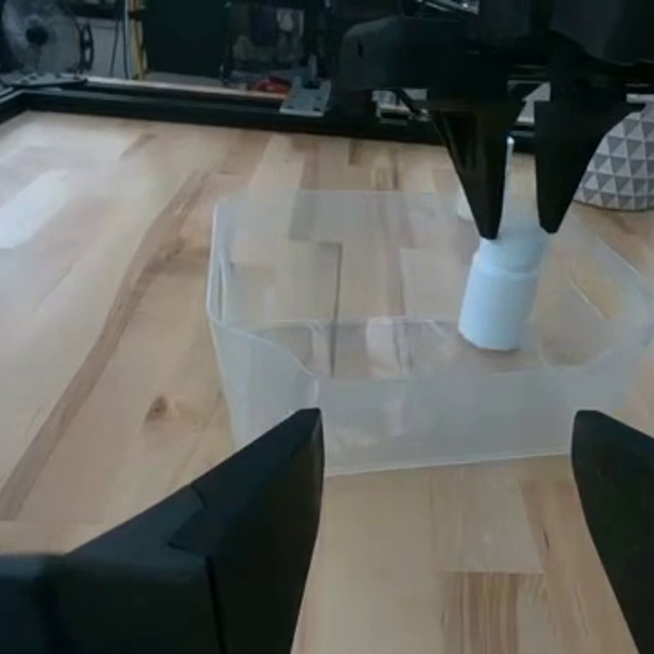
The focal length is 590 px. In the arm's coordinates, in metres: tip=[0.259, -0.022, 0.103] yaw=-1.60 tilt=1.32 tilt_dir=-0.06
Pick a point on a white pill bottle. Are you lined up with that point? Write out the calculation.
White pill bottle: at (502, 297)
Going straight down, the gripper lands: below the image
Error right in the image: about 0.062 m
Error up in the image: about 0.215 m
Image right, in the arm's axes = (cos(yaw), sin(yaw)) = (cos(-1.60), sin(-1.60)) = (-0.029, -1.000)
Image up, in the arm's axes = (-sin(yaw), cos(yaw)) = (1.000, -0.029)
Move = error right * image right + error up * image up = 0.062 * (-0.029, -1.000) + 0.215 * (1.000, -0.029) = (0.213, -0.068) m
Target = tip + move = (0.259, -0.022) + (0.213, -0.068) = (0.472, -0.090) m
Length of the move = sqrt(0.213^2 + (-0.068)^2) = 0.224 m
Lined up (within 0.02 m)? 0.224 >= 0.02, so no
